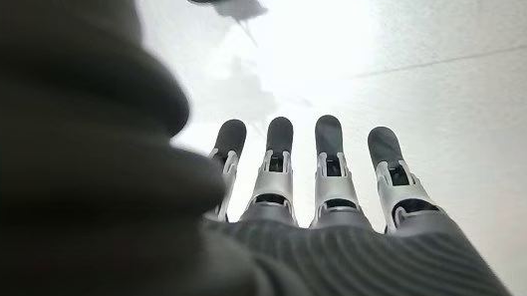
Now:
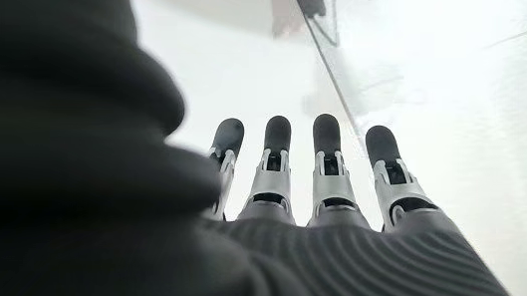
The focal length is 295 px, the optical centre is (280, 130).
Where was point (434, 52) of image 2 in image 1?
[249, 82]
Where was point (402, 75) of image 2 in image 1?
[221, 97]
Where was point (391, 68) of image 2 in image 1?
[211, 88]
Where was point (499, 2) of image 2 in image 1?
[302, 52]
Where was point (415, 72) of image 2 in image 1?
[232, 97]
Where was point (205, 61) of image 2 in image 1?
out of view
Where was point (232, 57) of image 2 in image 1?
out of view
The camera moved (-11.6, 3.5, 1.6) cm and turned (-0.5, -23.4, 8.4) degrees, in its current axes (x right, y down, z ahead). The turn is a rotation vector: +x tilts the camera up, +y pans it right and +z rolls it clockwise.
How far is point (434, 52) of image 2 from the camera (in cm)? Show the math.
Match in image 1: (249, 82)
Lens distortion: small
Without the rotation = (249, 82) rotated by (0.5, 23.4, -8.4) degrees = (365, 74)
Parallax in x = 365 - 434 = -69 px
Pixels from centre = 365 - 280 = 85 px
Depth = (focal length * move right - pixels from centre * move ahead) / parallax = (295 * (-11.6) - 85 * 1.6) / (-69) = (-3422 - 136) / (-69) = -3558 / (-69) = 51.6 cm
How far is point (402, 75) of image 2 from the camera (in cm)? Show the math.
Match in image 1: (221, 97)
Lens distortion: small
Without the rotation = (221, 97) rotated by (0.5, 23.4, -8.4) degrees = (338, 94)
Parallax in x = 338 - 402 = -64 px
Pixels from centre = 338 - 280 = 58 px
Depth = (focal length * move right - pixels from centre * move ahead) / parallax = (295 * (-11.6) - 58 * 1.6) / (-64) = (-3422 - 92.8) / (-64) = -3514.8 / (-64) = 54.9 cm
